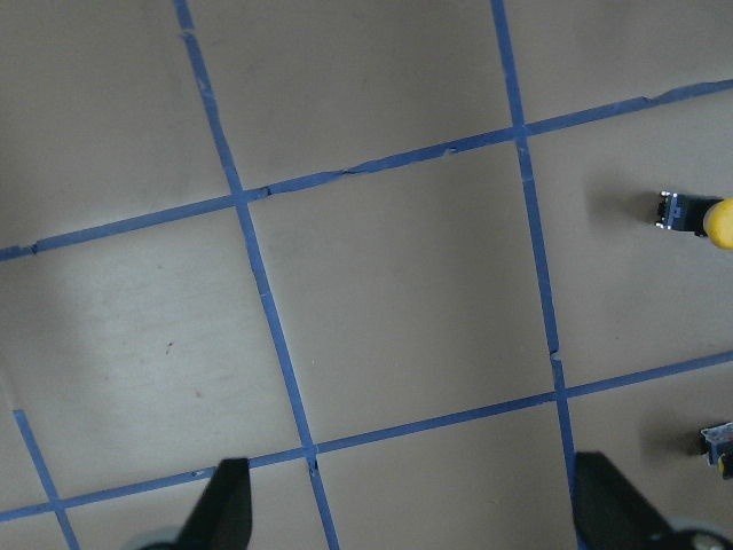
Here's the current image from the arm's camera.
For this image, determine the depth of the point at (146, 446).
Its depth is about 49.0 centimeters.
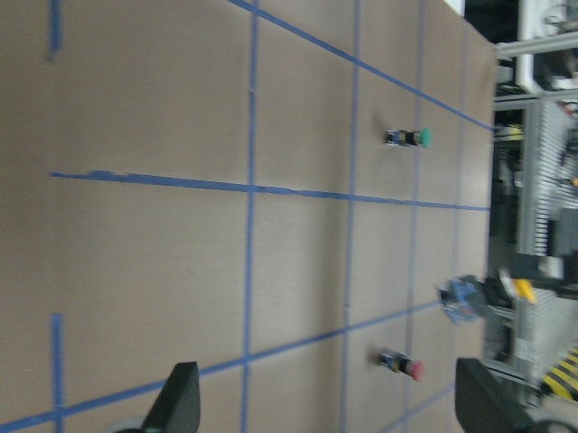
For this image, determine the depth of the point at (414, 340).
Its depth is about 99.1 centimeters.
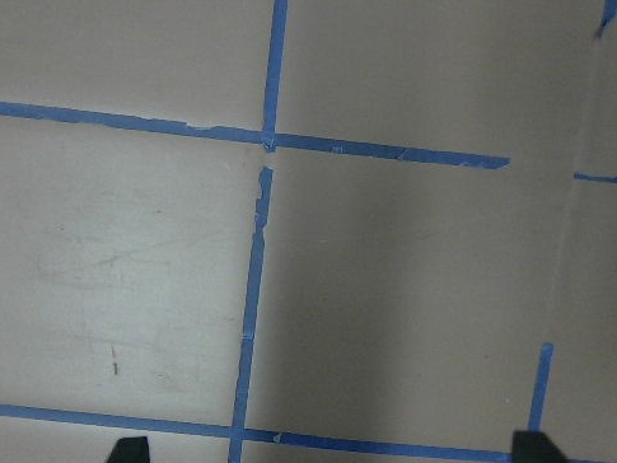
For this image, determine the depth of the point at (430, 328).
Its depth is about 47.6 centimeters.
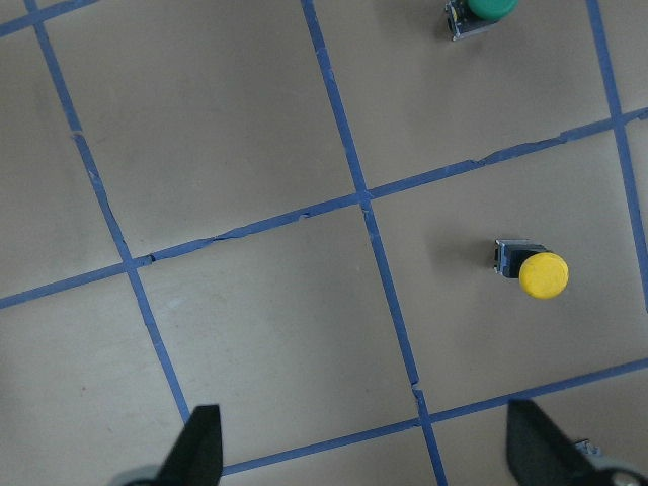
For this image, determine the depth of the point at (95, 422).
Its depth is about 49.5 centimeters.
